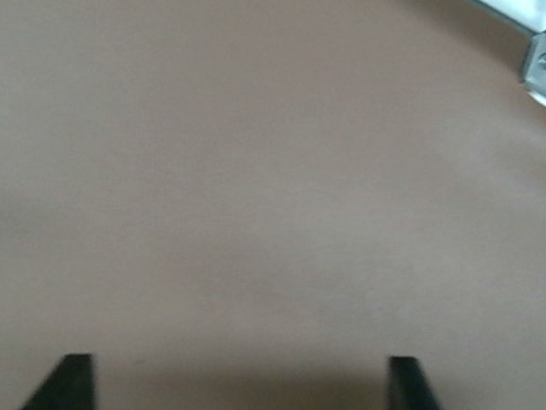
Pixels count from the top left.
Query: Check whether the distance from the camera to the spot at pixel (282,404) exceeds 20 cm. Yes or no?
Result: Yes.
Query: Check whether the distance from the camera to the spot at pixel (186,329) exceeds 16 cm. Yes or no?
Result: Yes.
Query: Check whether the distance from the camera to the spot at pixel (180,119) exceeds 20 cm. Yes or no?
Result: Yes.
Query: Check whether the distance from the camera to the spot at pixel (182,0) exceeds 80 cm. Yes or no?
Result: No.
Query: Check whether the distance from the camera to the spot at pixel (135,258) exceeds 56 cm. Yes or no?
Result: No.
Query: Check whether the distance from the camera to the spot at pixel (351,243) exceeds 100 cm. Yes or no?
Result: No.
